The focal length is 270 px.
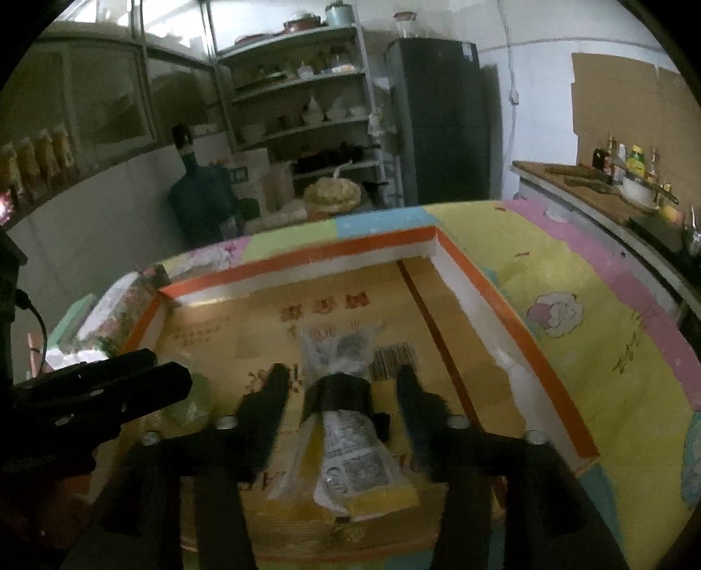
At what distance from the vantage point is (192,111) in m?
1.177

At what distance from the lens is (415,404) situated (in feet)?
0.281

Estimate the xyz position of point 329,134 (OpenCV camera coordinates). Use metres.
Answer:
(-0.119, -1.264, 1.798)

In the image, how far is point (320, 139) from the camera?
1.813 metres

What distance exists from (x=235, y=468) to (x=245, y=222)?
3.603 feet

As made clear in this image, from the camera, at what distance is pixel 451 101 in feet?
4.310

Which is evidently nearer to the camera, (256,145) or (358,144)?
(256,145)

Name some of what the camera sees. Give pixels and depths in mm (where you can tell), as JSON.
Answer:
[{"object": "box floor", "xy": [460, 351], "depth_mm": 165}, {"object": "pastel patchwork cover", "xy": [592, 307]}, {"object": "black band", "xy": [340, 395]}, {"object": "green bag", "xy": [193, 404], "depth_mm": 150}]

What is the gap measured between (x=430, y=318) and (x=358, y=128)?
6.818 ft

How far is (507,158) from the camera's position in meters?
1.528

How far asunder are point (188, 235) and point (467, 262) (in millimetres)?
1079

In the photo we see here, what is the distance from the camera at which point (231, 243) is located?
38.7 centimetres

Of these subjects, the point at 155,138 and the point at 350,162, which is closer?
the point at 155,138

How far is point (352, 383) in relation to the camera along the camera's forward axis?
122 millimetres

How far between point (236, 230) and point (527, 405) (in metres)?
1.039

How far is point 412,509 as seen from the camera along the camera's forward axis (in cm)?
9.4

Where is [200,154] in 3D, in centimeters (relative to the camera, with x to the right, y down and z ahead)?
(-76.0, -76.2, 112.2)

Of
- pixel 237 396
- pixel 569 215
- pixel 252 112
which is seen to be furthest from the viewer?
pixel 252 112
